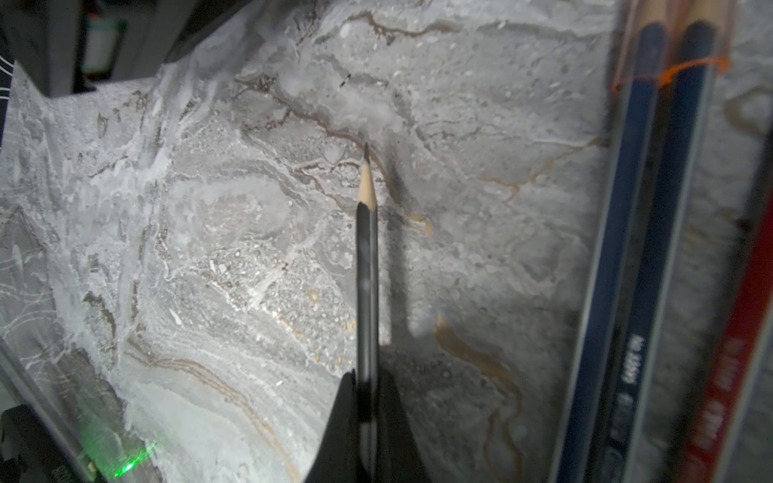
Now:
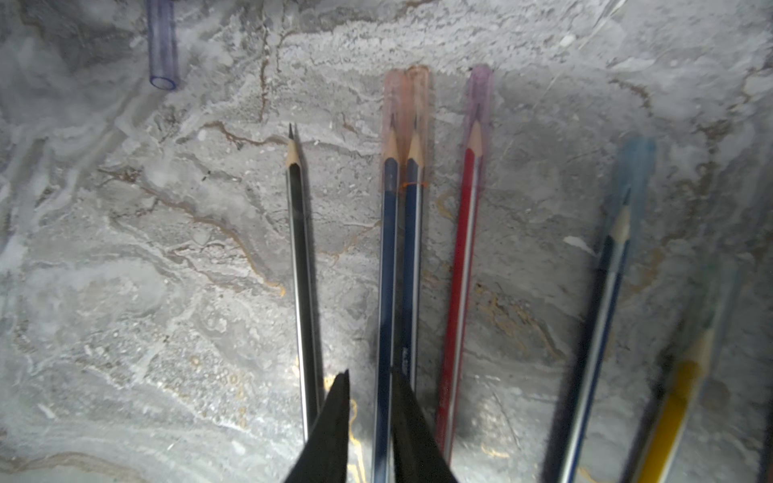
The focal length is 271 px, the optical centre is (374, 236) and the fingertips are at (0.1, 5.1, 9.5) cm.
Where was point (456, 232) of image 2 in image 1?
[764, 158]
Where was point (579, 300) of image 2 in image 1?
out of view
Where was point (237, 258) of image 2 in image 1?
[373, 181]
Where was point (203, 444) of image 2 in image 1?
[313, 391]
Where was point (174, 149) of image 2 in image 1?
[312, 50]
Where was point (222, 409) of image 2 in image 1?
[337, 358]
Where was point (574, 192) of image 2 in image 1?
out of view
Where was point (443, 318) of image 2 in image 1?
[710, 302]
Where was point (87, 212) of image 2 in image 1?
[222, 125]
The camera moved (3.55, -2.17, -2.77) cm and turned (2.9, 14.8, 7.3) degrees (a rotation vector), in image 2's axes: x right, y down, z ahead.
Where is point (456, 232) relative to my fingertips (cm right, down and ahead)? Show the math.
In image 1: (764, 158)
Lens distortion: small
With the camera's turn undone = (764, 158) rotated by (-2.9, -14.8, -7.3) degrees = (593, 157)
Parallax in x = 593 − 456 = 137 px
Pixels from centre = 593 − 374 = 219 px
Depth = (focal length × move right − pixels from centre × move ahead) ÷ parallax = (271 × 3.55 − 219 × (-2.77)) ÷ 137 = (962.05 − (-606.63)) ÷ 137 = 1568.68 ÷ 137 = 11.5 cm
Right of the camera = (x − centre x) × depth ÷ focal length = (456 − 374) × 11.5 ÷ 271 = 3.5 cm
Down from the camera = (y − centre y) × depth ÷ focal length = (232 − 236) × 11.5 ÷ 271 = -0.2 cm
From the fingertips = (right, down, depth) − fingertips = (3.5, -0.2, 11.5) − (0.1, 5.1, 9.5) = (3.4, -5.3, 2.0) cm
Between the fingers? no
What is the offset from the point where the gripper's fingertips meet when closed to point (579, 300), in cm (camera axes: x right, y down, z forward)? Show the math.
In image 1: out of view, so can't triangulate
Estimated depth ≈ 10.5 cm
Right of the camera ≈ 8.0 cm
Down from the camera ≈ 2.3 cm
From the fingertips = (right, down, depth) − fingertips = (8.0, 2.3, 10.5) − (0.1, 5.1, 9.5) = (7.9, -2.8, 1.0) cm
Between the fingers? no
